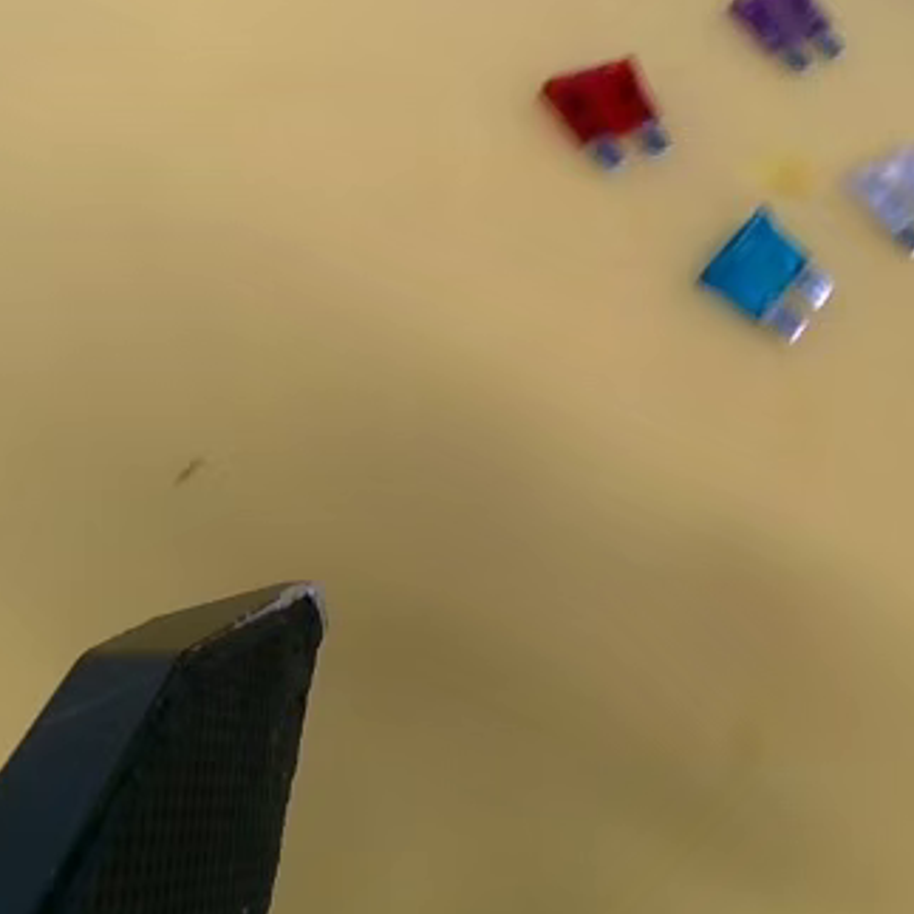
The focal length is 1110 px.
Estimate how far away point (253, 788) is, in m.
0.086
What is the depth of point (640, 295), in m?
0.174
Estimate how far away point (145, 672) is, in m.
0.072
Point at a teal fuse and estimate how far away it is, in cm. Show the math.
Pixel: (762, 273)
Edge pixels: (728, 243), (818, 311)
Size in the image = sqrt((818 - 728)**2 + (311 - 243)**2) = 113 px
Actual size ~ 1.9 cm
Depth = focal length * actual size / size in the image = 1110 * 1.9 / 113 = 18.7 cm
